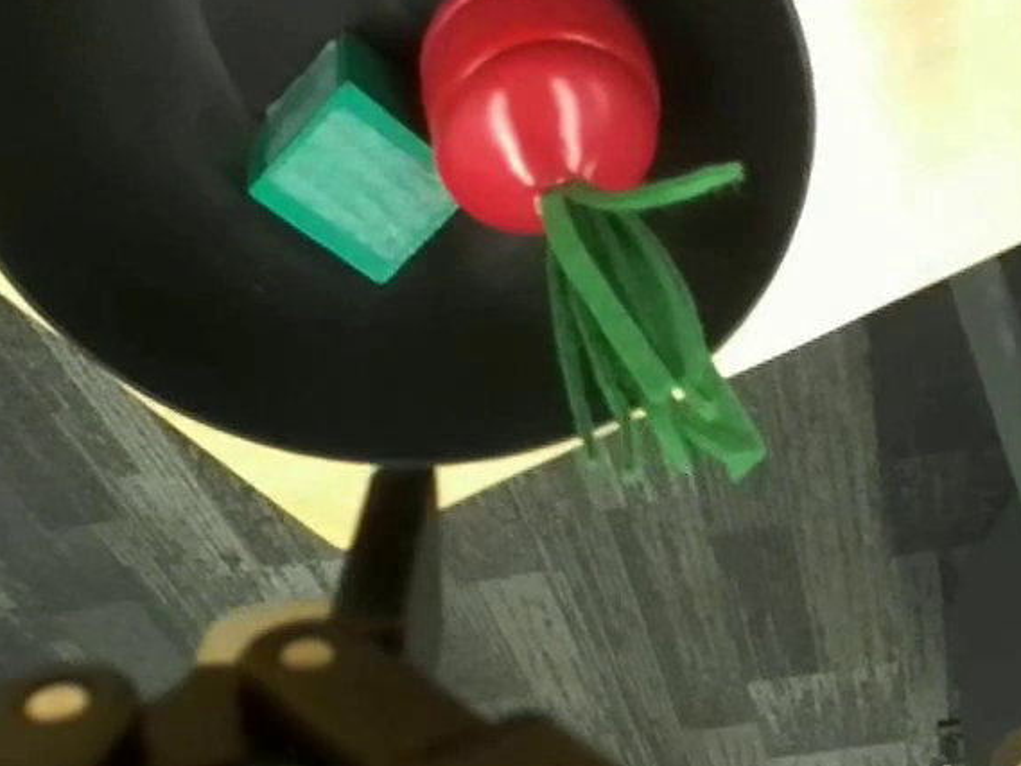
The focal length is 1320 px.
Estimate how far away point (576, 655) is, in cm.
186.4
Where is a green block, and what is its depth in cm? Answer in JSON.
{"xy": [343, 164], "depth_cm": 30.2}
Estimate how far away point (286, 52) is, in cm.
31.1
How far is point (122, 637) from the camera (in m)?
1.916
